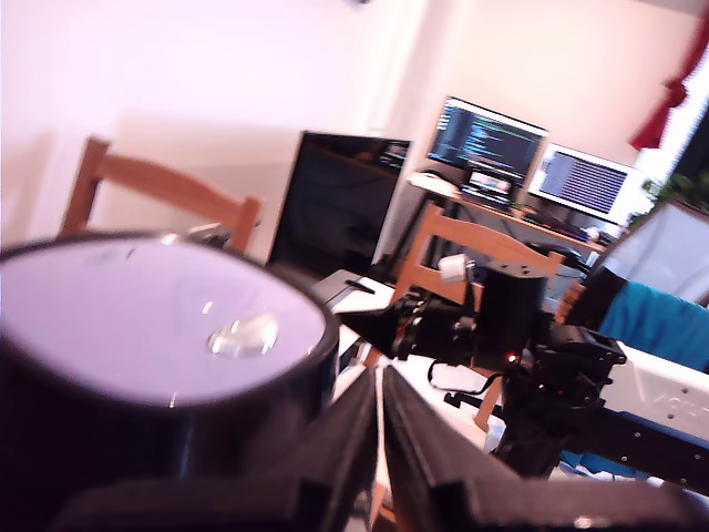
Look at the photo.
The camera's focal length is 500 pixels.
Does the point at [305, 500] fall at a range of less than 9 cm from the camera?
Yes.
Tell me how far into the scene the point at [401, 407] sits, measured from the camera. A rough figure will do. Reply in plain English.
10 cm, roughly.
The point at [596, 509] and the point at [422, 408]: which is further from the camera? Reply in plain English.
The point at [422, 408] is further away.
